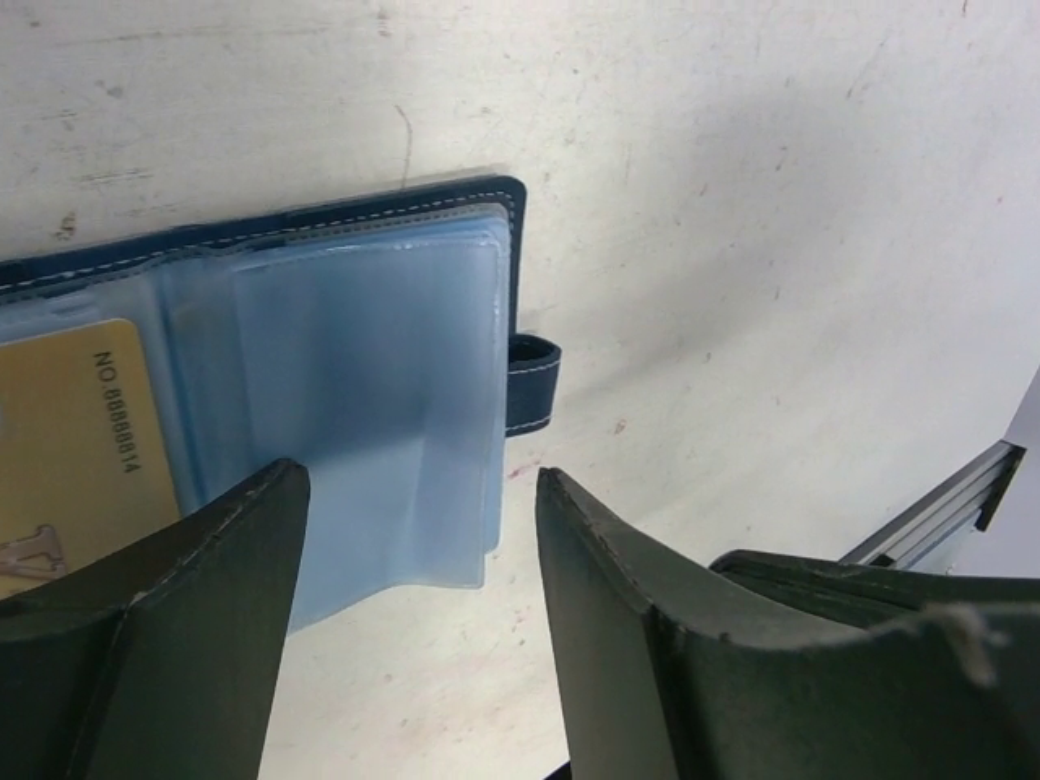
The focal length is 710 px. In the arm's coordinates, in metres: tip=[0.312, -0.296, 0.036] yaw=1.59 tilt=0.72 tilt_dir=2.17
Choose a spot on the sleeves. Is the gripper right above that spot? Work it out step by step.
Sleeves: at (359, 423)
Going straight down, the gripper lands at: (381, 447)
Offset right in the image: about -0.004 m
Offset up in the image: about 0.008 m
Image right, in the arm's axes = (cos(yaw), sin(yaw)) = (cos(1.59), sin(1.59)) = (-0.019, 1.000)
Image up, in the arm's axes = (-sin(yaw), cos(yaw)) = (-1.000, -0.019)
Move = offset right * image right + offset up * image up = -0.004 * (-0.019, 1.000) + 0.008 * (-1.000, -0.019) = (-0.008, -0.004) m
Target = tip + move = (0.312, -0.296) + (-0.008, -0.004) = (0.304, -0.300) m
Length of the move = sqrt((-0.008)^2 + (-0.004)^2) = 0.009 m
Lined up (within 0.02 m)? 0.009 < 0.02, so yes
